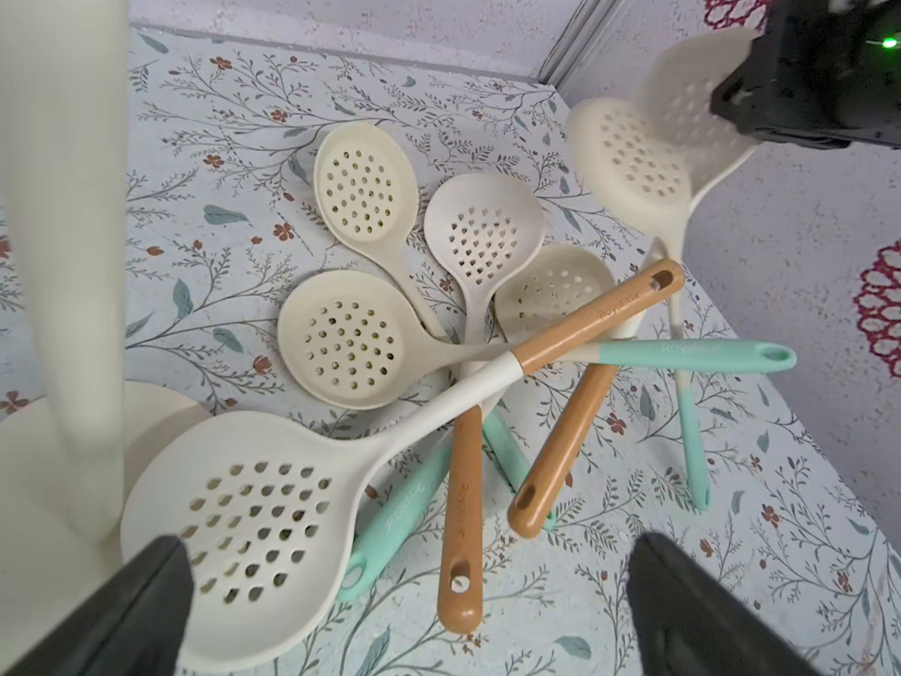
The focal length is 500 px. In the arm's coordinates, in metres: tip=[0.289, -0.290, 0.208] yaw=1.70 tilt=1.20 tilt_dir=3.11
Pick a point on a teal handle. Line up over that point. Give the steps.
Teal handle: at (395, 522)
Spot straight below the gripper: (274, 646)
Gap right in the picture ≈ 0.062 m
Gap up in the picture ≈ 0.060 m
Picture right, in the arm's axes = (cos(yaw), sin(yaw)) = (cos(1.70), sin(1.70)) = (-0.129, 0.992)
Picture up, in the arm's axes = (-sin(yaw), cos(yaw)) = (-0.992, -0.129)
Move = gap right × picture right + gap up × picture up = 0.062 × (-0.129, 0.992) + 0.060 × (-0.992, -0.129) = (-0.068, 0.054) m
New position = tip + move = (0.289, -0.290) + (-0.068, 0.054) = (0.221, -0.236) m
Length of the move = √((-0.068)² + 0.054²) = 0.087 m
Lined up before the move (within 0.02 m)? 0.087 ≥ 0.02, so no
